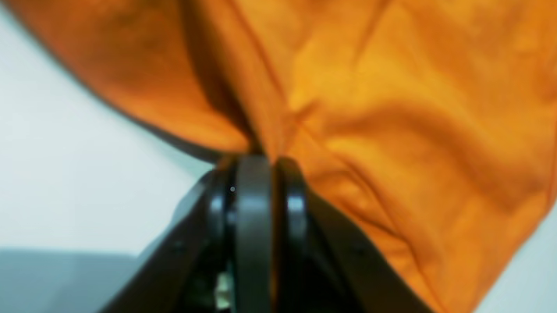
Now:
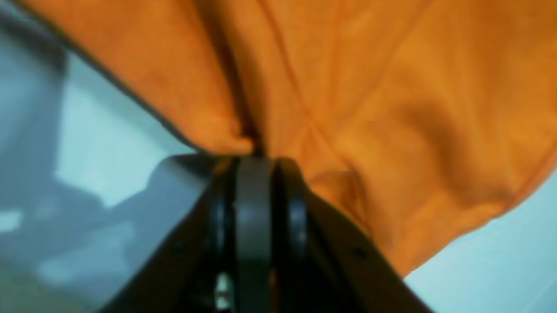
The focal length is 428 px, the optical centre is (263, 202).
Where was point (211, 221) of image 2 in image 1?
on the gripper
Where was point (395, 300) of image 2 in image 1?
on the gripper
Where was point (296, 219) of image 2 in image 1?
on the gripper
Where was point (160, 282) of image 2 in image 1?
on the gripper
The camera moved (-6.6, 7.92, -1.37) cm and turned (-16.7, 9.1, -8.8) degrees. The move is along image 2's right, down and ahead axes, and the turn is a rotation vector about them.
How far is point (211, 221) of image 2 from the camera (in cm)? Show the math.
Match in image 1: it moves with the camera, so can't triangulate
Estimated depth: about 9.0 cm
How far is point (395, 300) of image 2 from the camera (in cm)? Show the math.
Match in image 1: it moves with the camera, so can't triangulate
Estimated depth: about 6.9 cm
